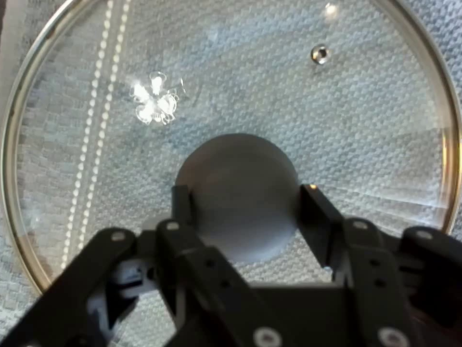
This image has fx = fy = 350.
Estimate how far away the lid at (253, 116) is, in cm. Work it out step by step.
Real span ≈ 26.6 cm
Endpoints: (3, 152), (452, 88)
Span in pixels = √((452 − 3)² + (152 − 88)²) = 454 px
Depth = focal length × real span ÷ span in pixels = 350 × 26.6 ÷ 454 = 20.5 cm
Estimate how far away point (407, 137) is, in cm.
21.2
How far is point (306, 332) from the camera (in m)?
0.08
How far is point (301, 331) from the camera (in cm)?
8.1
